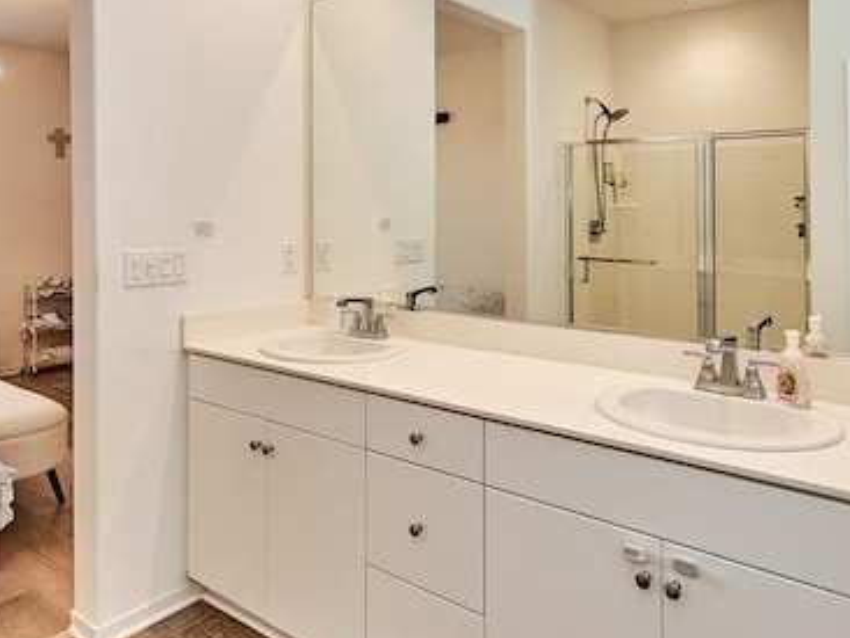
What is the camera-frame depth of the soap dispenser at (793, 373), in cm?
151.6
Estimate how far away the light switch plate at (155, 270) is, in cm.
212.3
